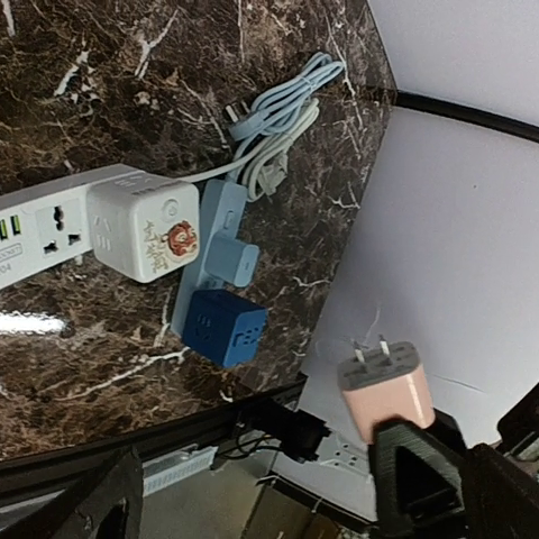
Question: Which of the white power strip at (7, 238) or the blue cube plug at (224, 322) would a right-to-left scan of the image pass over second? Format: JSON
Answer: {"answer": "the white power strip"}

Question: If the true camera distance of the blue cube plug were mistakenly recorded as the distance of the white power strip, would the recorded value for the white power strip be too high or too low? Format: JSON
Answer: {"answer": "too high"}

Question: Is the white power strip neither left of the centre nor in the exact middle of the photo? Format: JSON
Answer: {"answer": "no"}

